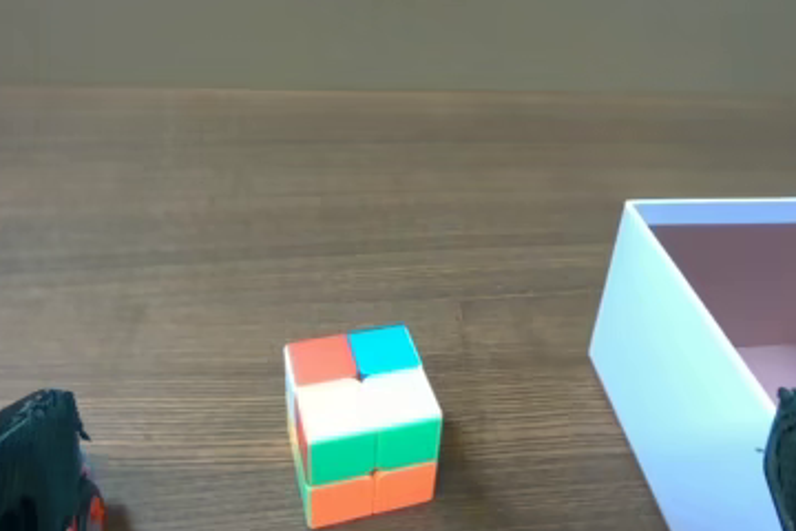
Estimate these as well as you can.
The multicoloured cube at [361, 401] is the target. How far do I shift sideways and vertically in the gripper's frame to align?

It's 24 millimeters to the left and 115 millimeters down.

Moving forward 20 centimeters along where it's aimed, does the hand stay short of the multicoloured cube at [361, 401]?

No.

